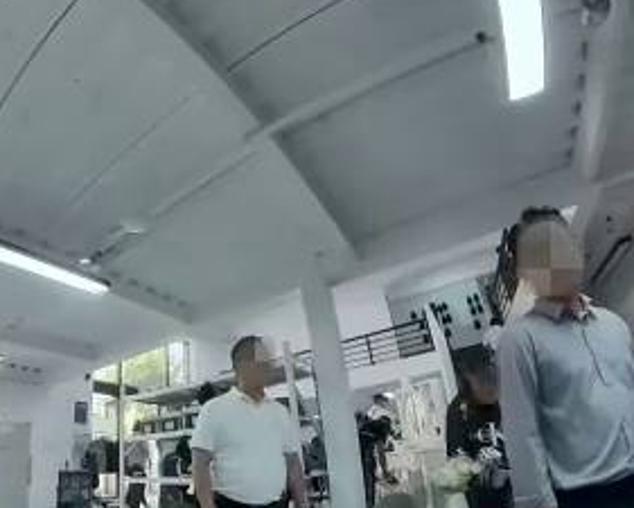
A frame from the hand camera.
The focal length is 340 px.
(1) Can you tell how far pixel x=23, y=258 is from the camera? Reply in plain English.
Solution: It's 1.73 meters away.
(2) In this picture, how far from the camera is pixel x=199, y=163? Reply in plain English.
Solution: About 2.13 meters.
(3) From this vantage point, how far off is pixel x=208, y=109? Reply in plain English.
Solution: I'd say 1.83 meters.
(4) Depth check: which is nearer the camera, pixel x=350, y=443 or pixel x=50, y=222? Reply in plain English.
Solution: I'd say pixel x=50, y=222.
(5) camera distance: pixel x=165, y=89 less than pixel x=186, y=220?
Solution: yes
